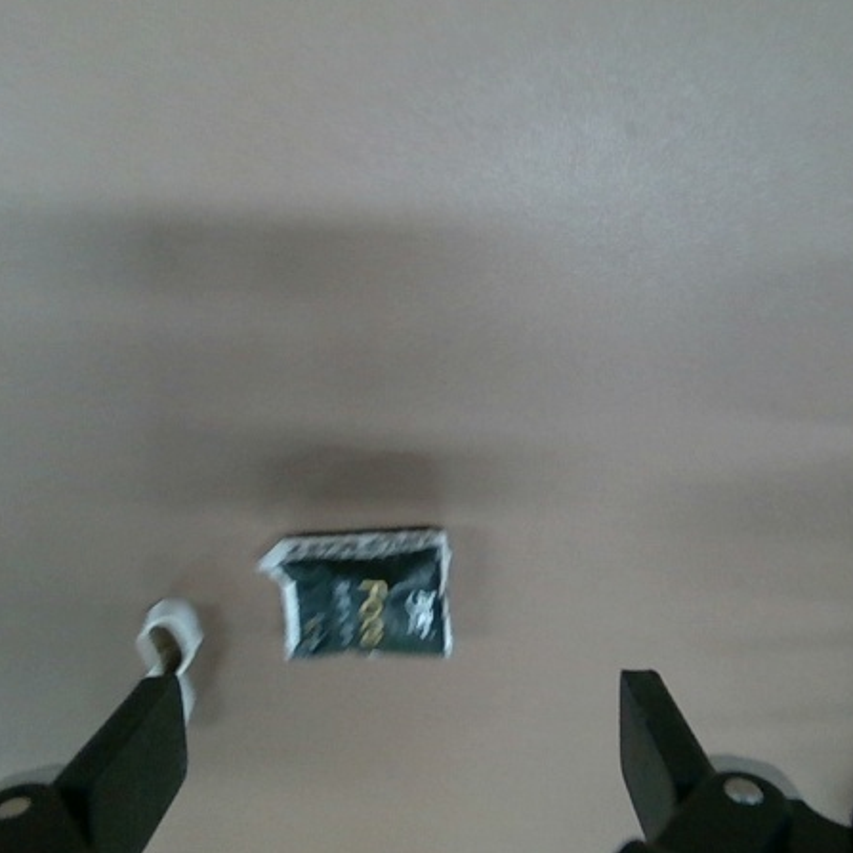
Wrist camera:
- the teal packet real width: 2.7 inches
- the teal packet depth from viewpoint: 12.2 inches
